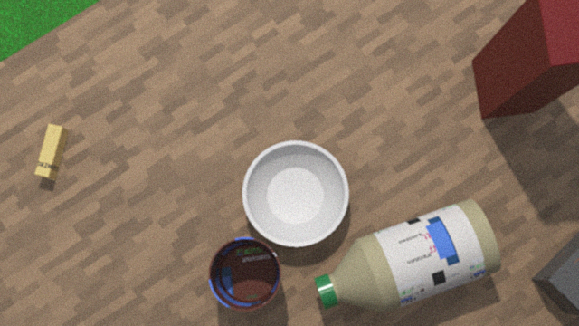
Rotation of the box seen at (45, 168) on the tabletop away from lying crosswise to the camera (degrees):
77°
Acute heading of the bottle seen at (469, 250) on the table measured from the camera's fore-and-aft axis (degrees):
69°
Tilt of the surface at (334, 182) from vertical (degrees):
39°
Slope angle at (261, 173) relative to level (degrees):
51°
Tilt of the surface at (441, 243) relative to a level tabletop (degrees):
12°
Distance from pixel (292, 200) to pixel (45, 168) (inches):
9.2 inches
